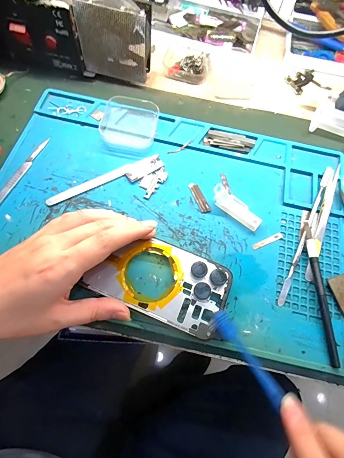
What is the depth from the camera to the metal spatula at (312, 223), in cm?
28.4
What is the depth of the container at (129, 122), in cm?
32.0
